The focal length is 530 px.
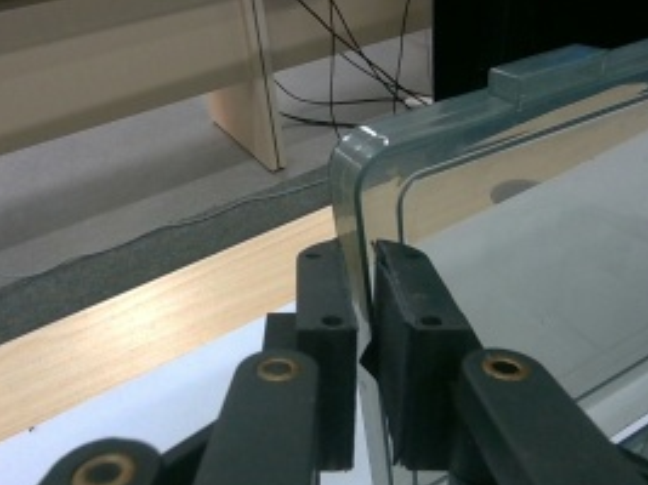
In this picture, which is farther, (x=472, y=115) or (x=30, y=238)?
(x=30, y=238)

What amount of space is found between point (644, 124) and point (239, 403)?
156 millimetres

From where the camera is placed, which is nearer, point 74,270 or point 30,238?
point 74,270

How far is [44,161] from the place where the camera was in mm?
2011

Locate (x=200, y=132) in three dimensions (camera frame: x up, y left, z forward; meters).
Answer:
(0.441, 0.496, 2.104)

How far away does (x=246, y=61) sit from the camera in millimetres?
1554

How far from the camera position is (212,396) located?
0.254m

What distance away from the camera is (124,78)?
1.396 meters

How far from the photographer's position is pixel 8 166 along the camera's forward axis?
2.011 metres

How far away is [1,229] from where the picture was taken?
5.410ft

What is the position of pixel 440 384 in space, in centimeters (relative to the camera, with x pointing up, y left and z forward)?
(-2.1, -1.7, 7.8)

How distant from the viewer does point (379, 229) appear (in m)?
0.112

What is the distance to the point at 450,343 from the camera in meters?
0.077

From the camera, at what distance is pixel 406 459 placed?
8.2cm

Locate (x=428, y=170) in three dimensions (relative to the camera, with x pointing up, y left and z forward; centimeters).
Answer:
(1.5, -2.2, 11.2)

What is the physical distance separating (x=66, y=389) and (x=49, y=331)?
2.19 inches

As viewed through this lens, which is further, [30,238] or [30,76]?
[30,238]

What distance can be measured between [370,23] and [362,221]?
1.680m

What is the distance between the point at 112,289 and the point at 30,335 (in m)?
1.094

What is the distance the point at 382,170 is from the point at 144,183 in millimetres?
1831

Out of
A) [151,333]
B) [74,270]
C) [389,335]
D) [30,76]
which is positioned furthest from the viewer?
[74,270]

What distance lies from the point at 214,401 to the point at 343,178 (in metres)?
0.182

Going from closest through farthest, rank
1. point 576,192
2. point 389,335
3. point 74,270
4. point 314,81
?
point 389,335
point 576,192
point 74,270
point 314,81
